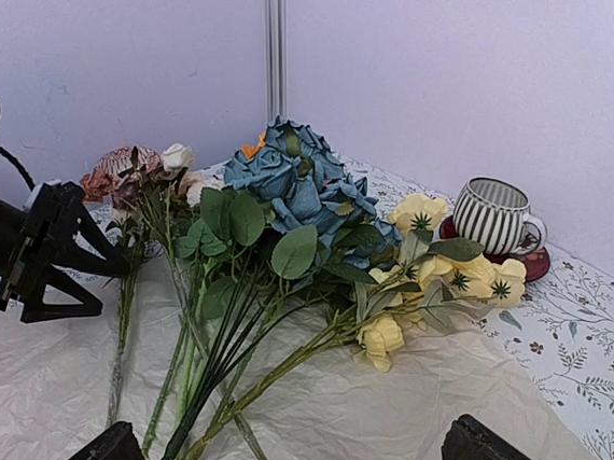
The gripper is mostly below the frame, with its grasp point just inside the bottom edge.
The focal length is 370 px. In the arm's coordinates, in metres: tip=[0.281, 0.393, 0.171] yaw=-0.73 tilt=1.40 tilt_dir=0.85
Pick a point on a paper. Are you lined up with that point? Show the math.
Paper: pixel (349, 433)
Where the gripper would land if lowered vertically: below the picture
Error right in the picture ≈ 0.039 m
Error up in the picture ≈ 0.084 m
Picture right, in the arm's axes = (cos(yaw), sin(yaw)) = (cos(-0.73), sin(-0.73)) = (0.745, -0.667)
Picture up, in the arm's axes = (-sin(yaw), cos(yaw)) = (0.667, 0.745)
Move = error right · picture right + error up · picture up = 0.039 · (0.745, -0.667) + 0.084 · (0.667, 0.745) = (0.085, 0.037) m
Target = tip + move = (0.281, 0.393) + (0.085, 0.037) = (0.366, 0.430) m
Distance to move = √(0.085² + 0.037²) = 0.093 m
Lined up (within 0.02 m)? 0.093 ≥ 0.02, so no
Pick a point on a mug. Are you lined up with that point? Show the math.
Mug: pixel (491, 215)
Where the gripper would land if lowered vertically: below the picture
Error right in the picture ≈ 0.232 m
Error up in the picture ≈ 0.292 m
Picture right, in the arm's axes = (cos(yaw), sin(yaw)) = (cos(-0.73), sin(-0.73)) = (0.745, -0.667)
Picture up, in the arm's axes = (-sin(yaw), cos(yaw)) = (0.667, 0.745)
Move = error right · picture right + error up · picture up = 0.232 · (0.745, -0.667) + 0.292 · (0.667, 0.745) = (0.368, 0.063) m
Target = tip + move = (0.281, 0.393) + (0.368, 0.063) = (0.649, 0.456) m
Distance to move = √(0.368² + 0.063²) = 0.373 m
Lined up (within 0.02 m)? 0.373 ≥ 0.02, so no
